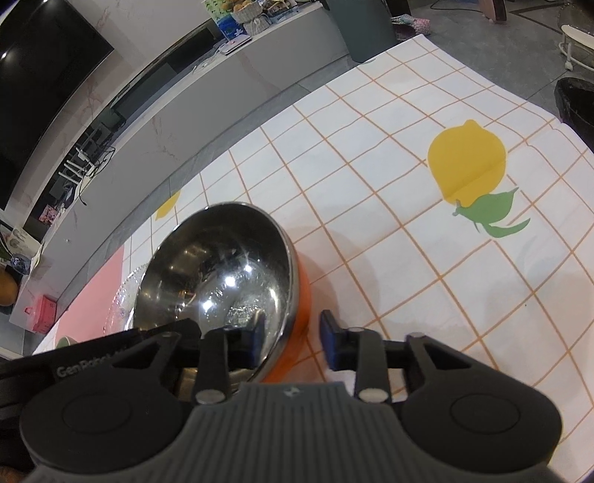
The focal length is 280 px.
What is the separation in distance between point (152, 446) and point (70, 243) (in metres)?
1.744

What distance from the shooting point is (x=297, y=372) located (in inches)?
6.76

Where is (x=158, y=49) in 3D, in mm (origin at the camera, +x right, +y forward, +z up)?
(-654, 962, 982)

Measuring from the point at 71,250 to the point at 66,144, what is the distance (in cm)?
61.6

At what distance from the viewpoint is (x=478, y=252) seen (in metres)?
0.154

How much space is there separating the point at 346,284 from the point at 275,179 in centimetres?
13.4

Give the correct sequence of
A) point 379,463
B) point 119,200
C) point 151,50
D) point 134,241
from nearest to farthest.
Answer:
point 379,463
point 134,241
point 151,50
point 119,200

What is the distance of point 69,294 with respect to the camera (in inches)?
53.51

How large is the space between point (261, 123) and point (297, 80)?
0.307 m

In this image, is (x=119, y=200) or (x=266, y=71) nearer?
(x=266, y=71)

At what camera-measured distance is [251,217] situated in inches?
5.59

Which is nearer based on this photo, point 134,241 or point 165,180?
point 134,241

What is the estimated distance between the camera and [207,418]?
47 mm

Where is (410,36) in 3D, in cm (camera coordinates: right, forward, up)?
(53.4, 90.8, 98.7)

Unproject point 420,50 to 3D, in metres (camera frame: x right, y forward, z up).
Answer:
(0.164, 0.262, 0.261)

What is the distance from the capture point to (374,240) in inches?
7.61

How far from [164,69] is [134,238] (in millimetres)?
1240

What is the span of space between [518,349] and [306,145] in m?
0.258

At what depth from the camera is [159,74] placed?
1.088 metres

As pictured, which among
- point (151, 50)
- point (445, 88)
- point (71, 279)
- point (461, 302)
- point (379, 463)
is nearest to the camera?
point (379, 463)

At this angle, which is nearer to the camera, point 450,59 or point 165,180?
point 450,59

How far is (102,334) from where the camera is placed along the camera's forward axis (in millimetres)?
303

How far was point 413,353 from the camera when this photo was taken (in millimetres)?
75
